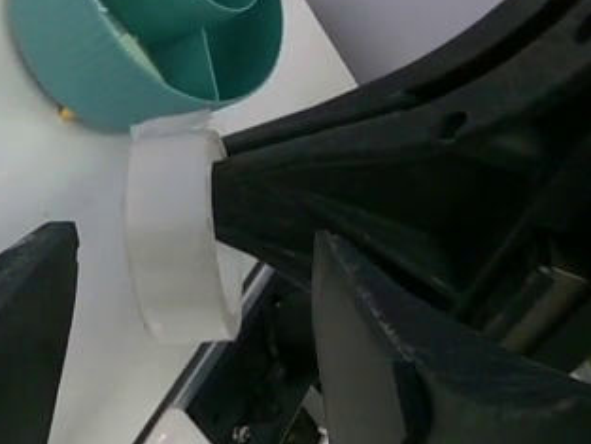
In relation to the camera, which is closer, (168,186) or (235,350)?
(168,186)

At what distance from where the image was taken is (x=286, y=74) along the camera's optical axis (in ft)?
1.956

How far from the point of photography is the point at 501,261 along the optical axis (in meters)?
0.172

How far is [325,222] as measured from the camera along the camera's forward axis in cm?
18.7

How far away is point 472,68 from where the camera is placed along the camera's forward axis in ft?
0.562

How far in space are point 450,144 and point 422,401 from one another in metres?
0.095

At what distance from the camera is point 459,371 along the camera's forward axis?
0.082 metres

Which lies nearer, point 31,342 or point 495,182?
point 31,342

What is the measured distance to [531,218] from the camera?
0.535 ft

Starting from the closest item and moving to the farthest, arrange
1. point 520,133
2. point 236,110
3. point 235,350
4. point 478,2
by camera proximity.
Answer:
point 520,133
point 235,350
point 236,110
point 478,2

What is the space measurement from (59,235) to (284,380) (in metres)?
0.392

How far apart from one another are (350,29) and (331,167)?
0.543m

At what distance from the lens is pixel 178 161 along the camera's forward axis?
6.87 inches

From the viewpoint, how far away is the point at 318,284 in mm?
136

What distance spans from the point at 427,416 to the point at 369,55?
661 millimetres

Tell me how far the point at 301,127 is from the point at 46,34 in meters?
0.251

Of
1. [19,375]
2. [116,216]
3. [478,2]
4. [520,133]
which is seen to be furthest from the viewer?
[478,2]

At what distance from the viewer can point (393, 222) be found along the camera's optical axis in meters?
0.187

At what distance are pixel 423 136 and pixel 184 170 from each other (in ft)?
0.181

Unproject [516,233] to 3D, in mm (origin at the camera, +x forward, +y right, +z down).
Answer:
(167, 47, 2)

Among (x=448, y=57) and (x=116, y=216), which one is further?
(x=116, y=216)

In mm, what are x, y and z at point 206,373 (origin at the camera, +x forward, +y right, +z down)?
(472, -57, 94)

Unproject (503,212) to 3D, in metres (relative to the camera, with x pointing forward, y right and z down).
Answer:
(0.172, 0.046, -0.002)
